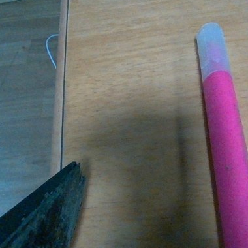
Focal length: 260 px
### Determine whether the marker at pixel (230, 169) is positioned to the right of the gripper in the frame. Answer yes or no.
yes

